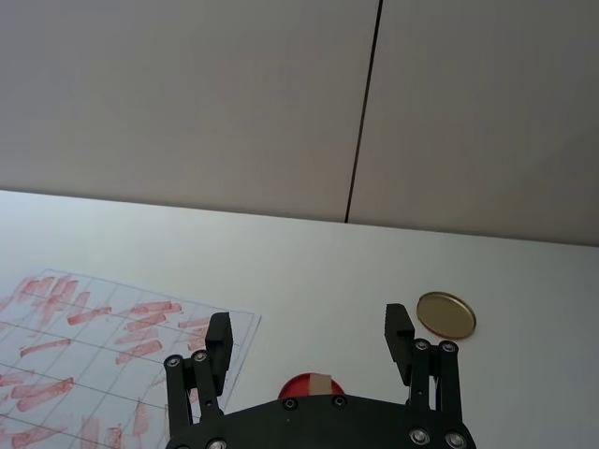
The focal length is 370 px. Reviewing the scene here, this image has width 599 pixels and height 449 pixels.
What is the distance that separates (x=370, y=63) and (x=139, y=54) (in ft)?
0.879

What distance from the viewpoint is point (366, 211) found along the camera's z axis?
54.1cm

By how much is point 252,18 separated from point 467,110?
0.887 ft

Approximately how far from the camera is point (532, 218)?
1.726 feet

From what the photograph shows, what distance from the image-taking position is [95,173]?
1.754ft

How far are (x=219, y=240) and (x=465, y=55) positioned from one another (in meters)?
0.369

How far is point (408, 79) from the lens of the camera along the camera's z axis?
423 mm

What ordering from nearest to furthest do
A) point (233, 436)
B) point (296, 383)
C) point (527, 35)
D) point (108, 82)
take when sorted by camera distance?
point (233, 436) < point (296, 383) < point (527, 35) < point (108, 82)

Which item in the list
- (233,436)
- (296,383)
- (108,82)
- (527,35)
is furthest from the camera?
(108,82)

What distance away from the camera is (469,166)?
48.4cm

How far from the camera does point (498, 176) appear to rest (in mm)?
489

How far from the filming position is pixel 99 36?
16.51 inches

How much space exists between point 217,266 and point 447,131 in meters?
0.332

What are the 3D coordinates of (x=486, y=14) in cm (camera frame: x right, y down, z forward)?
(19.4, -21.7, 37.6)

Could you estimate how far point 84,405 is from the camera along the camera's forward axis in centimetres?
31.5

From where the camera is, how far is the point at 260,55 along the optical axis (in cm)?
41.9

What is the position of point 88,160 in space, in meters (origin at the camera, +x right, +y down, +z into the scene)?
(-0.298, -0.092, 0.521)

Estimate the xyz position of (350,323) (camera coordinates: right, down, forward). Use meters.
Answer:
(0.058, 0.109, 0.407)

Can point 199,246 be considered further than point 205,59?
Yes

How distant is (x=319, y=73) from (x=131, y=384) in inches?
14.90

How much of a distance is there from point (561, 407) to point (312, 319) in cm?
25.1

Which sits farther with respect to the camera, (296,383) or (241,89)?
(241,89)

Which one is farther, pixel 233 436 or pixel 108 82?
pixel 108 82
